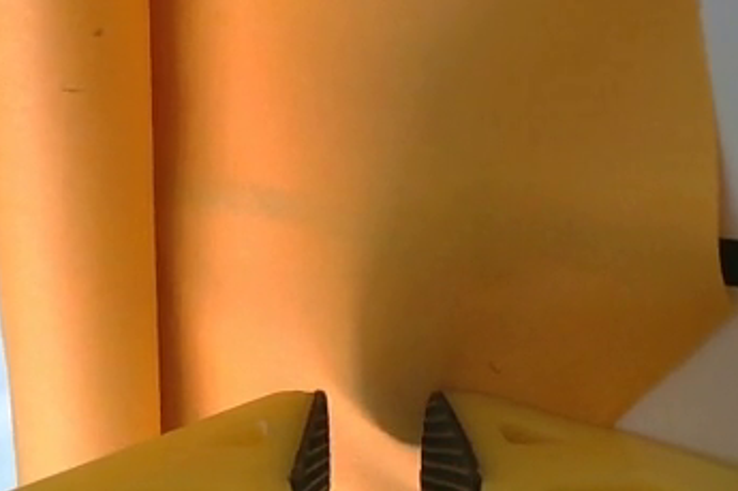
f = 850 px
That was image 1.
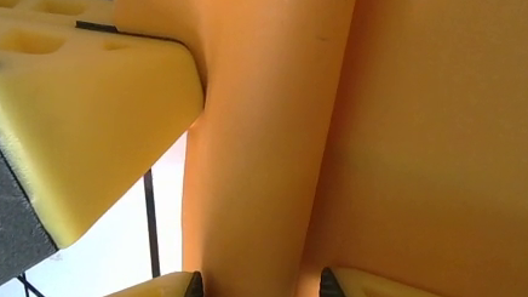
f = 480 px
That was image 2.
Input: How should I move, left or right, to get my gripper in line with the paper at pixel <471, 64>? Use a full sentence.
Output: The paper at pixel <471, 64> is positioned to the gripper's right.
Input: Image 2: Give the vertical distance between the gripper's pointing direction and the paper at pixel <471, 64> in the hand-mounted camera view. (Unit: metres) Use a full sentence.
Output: For the arm to point straight at the paper at pixel <471, 64>, its up/down shift in the gripper's own frame is 0.049m up.
